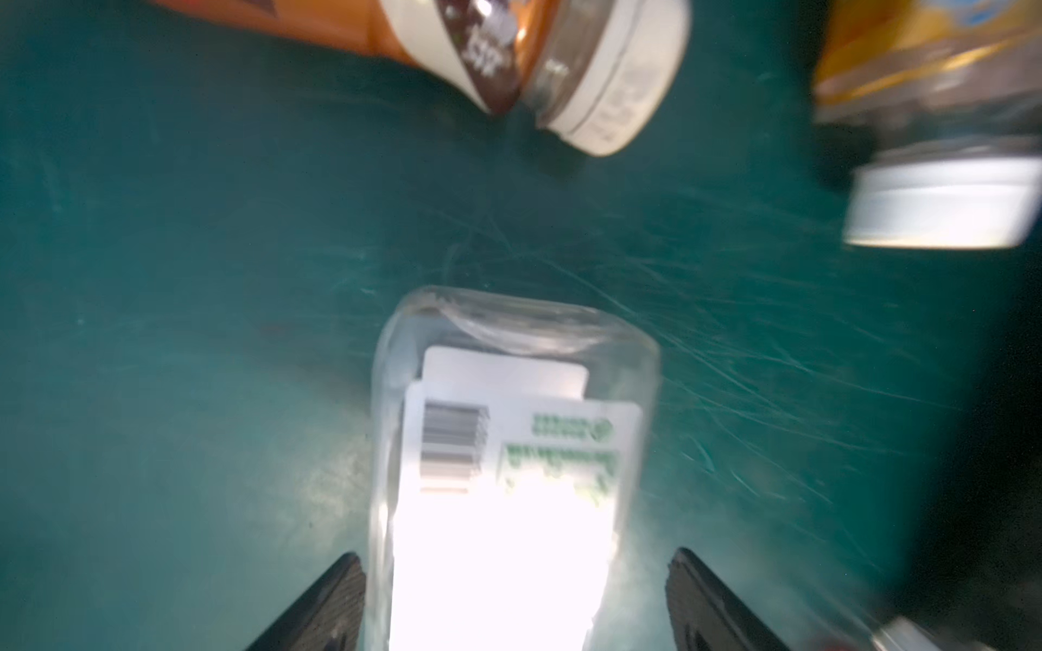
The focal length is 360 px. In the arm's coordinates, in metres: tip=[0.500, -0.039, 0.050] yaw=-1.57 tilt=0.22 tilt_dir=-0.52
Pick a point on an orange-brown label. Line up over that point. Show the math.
Orange-brown label: pixel (456, 33)
Where the gripper would land: (511, 562)
Gap right in the picture ~ -0.010 m
Gap up in the picture ~ 0.108 m
Picture right, in the arm's axes = (cos(yaw), sin(yaw)) = (cos(-1.57), sin(-1.57)) = (0.001, -1.000)
Picture up, in the arm's axes = (-sin(yaw), cos(yaw)) = (1.000, 0.001)
Move = gap right * picture right + gap up * picture up = -0.010 * (0.001, -1.000) + 0.108 * (1.000, 0.001) = (0.108, 0.010) m
Target = tip + move = (0.500, -0.039) + (0.108, 0.010) = (0.608, -0.029) m
Length of the move = sqrt(0.108**2 + 0.010**2) = 0.108 m
Lined up before moving (within 0.02 m)? 0.108 >= 0.02, so no
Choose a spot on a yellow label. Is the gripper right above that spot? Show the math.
Yellow label: pixel (923, 46)
Where the gripper would land: (511, 562)
Gap right in the picture ~ 0.082 m
Gap up in the picture ~ 0.110 m
Picture right, in the arm's axes = (cos(yaw), sin(yaw)) = (cos(-1.57), sin(-1.57)) = (0.001, -1.000)
Picture up, in the arm's axes = (-sin(yaw), cos(yaw)) = (1.000, 0.001)
Move = gap right * picture right + gap up * picture up = 0.082 * (0.001, -1.000) + 0.110 * (1.000, 0.001) = (0.110, -0.082) m
Target = tip + move = (0.500, -0.039) + (0.110, -0.082) = (0.610, -0.121) m
Length of the move = sqrt(0.110**2 + (-0.082)**2) = 0.137 m
Lined up (within 0.02 m)? 0.137 >= 0.02, so no
